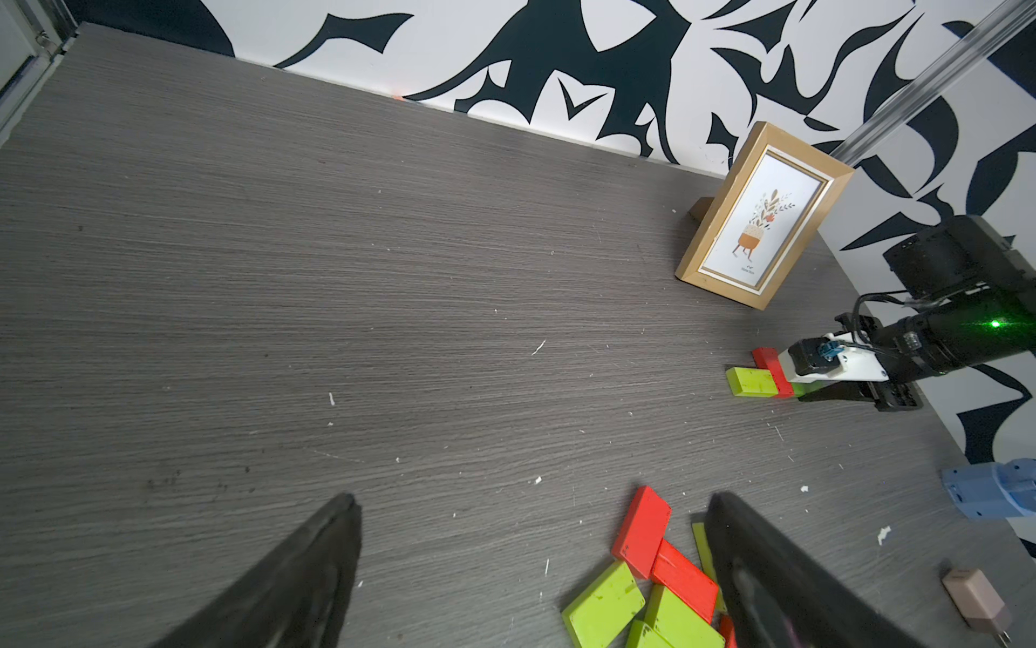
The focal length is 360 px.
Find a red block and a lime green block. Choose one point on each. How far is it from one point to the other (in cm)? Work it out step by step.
Red block: pixel (645, 522), depth ≈ 30.5 cm
Lime green block: pixel (609, 601), depth ≈ 26.7 cm
Gap in the image plane ≈ 5.2 cm
Depth gap = 30.5 - 26.7 = 3.8 cm
Distance = sqrt(gap in the image plane^2 + depth gap^2) = sqrt(5.2^2 + 3.8^2) = 6.4 cm
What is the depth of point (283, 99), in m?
0.417
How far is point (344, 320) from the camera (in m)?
0.314
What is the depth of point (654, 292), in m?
0.473
